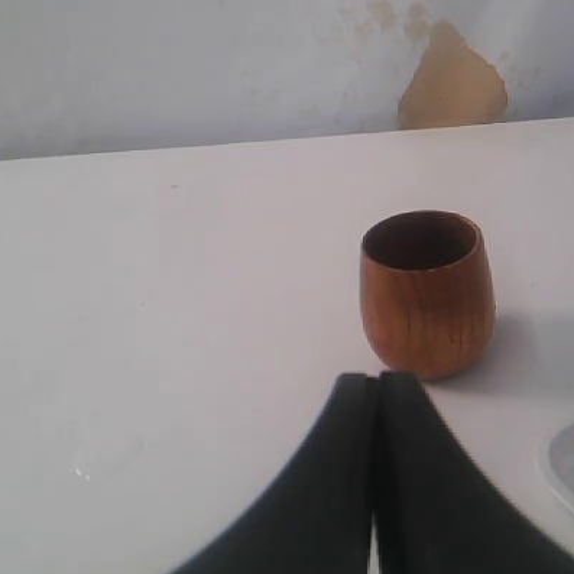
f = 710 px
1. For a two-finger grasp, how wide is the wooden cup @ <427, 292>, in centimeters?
Close to 7.1cm.
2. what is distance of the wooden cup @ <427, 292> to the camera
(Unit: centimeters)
Approximately 35.9cm.
